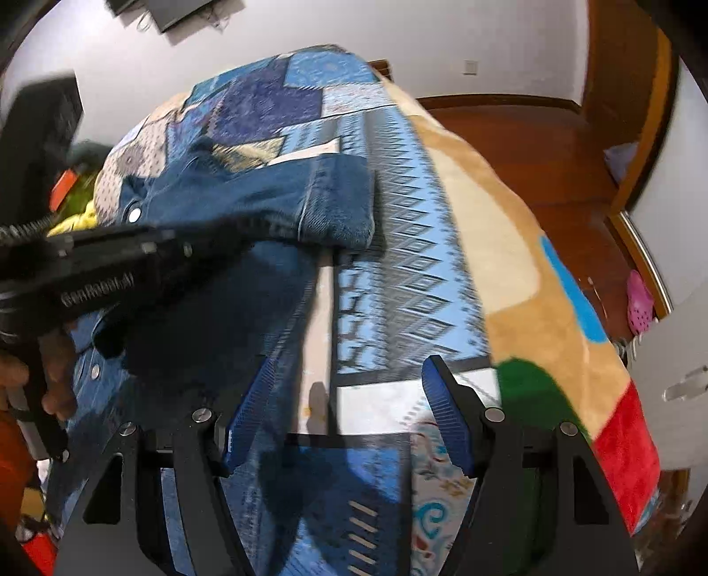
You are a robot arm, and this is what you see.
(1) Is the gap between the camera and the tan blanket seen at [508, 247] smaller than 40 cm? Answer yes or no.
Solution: yes
